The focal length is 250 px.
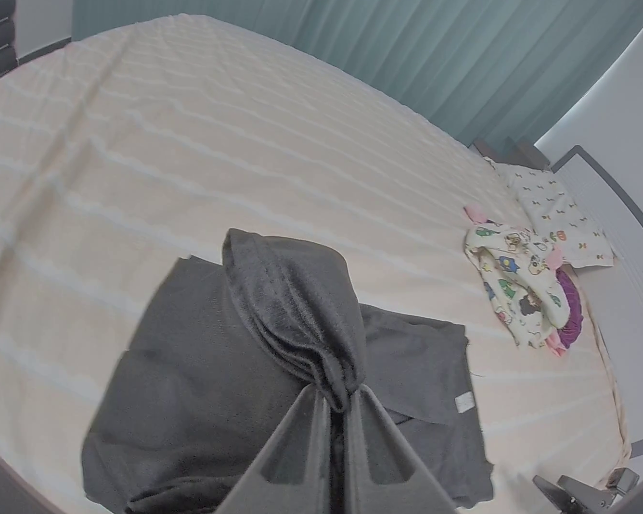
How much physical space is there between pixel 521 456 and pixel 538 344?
0.802 feet

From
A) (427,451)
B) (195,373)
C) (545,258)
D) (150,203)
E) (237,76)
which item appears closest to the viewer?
(195,373)

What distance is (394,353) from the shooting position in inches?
10.03

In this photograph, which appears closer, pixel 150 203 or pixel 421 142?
pixel 150 203

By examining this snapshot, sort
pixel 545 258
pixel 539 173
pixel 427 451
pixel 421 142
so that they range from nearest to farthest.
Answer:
pixel 427 451
pixel 545 258
pixel 421 142
pixel 539 173

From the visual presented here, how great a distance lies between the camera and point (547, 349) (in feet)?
1.388

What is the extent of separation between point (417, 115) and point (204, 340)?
1.243 metres

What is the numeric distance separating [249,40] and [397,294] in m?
1.021

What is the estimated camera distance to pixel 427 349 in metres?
0.274

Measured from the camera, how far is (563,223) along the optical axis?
0.770 metres

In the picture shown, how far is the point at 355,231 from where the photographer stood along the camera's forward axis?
351 millimetres

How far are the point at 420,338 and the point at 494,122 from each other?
67.82 inches

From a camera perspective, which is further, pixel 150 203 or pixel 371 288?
pixel 371 288

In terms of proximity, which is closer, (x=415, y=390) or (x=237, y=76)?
(x=415, y=390)

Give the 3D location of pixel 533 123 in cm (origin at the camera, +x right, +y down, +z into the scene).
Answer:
(140.3, -90.2, 121.3)

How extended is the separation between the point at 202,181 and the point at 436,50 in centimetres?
148.2

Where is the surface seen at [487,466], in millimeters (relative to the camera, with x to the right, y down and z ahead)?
(201, 259, 211)

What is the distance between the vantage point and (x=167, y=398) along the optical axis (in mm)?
141

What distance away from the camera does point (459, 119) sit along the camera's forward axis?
1.321m

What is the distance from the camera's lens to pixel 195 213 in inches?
10.12

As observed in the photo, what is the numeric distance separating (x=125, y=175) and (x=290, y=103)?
40.6 centimetres

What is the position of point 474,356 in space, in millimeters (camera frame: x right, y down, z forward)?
(225, 148, 316)

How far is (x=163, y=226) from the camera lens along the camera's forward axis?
9.16 inches
